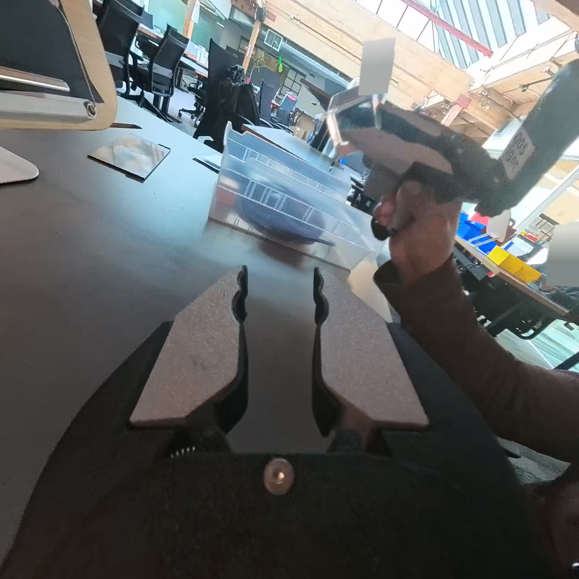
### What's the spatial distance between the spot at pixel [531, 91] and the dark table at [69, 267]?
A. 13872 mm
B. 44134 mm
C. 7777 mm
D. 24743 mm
C. 7777 mm

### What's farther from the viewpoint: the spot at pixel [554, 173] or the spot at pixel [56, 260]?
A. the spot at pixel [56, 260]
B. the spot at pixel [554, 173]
B. the spot at pixel [554, 173]

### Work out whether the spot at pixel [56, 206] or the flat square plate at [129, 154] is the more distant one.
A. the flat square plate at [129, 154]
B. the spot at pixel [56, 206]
A. the flat square plate at [129, 154]

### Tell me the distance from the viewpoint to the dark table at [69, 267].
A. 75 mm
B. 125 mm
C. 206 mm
C. 206 mm

